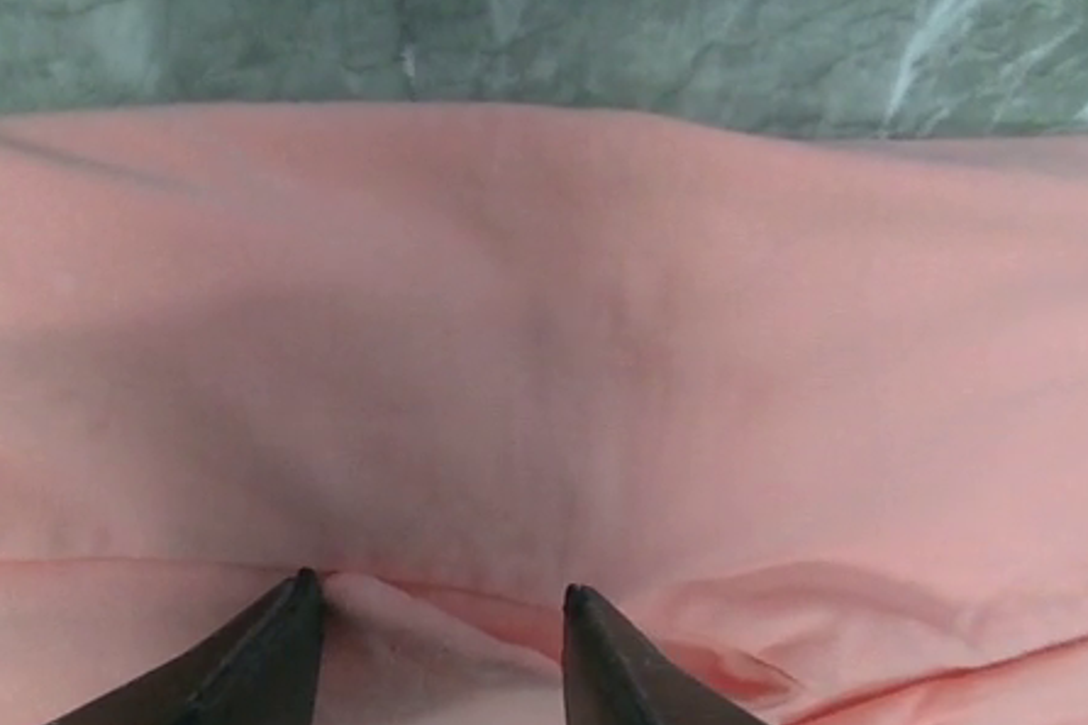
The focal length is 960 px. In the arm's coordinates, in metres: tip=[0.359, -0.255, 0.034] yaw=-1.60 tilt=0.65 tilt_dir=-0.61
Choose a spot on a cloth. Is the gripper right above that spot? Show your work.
Cloth: at (889, 423)
Going straight down, the gripper lands at: (408, 564)
Error right in the picture ~ 0.098 m
Error up in the picture ~ 0.017 m
Picture right, in the arm's axes = (cos(yaw), sin(yaw)) = (cos(-1.60), sin(-1.60)) = (-0.029, -1.000)
Picture up, in the arm's axes = (-sin(yaw), cos(yaw)) = (1.000, -0.029)
Move = error right * picture right + error up * picture up = 0.098 * (-0.029, -1.000) + 0.017 * (1.000, -0.029) = (0.014, -0.098) m
New position = tip + move = (0.359, -0.255) + (0.014, -0.098) = (0.373, -0.353) m
Distance to move = sqrt(0.014**2 + (-0.098)**2) = 0.099 m
Lined up (within 0.02 m)? 0.099 >= 0.02, so no
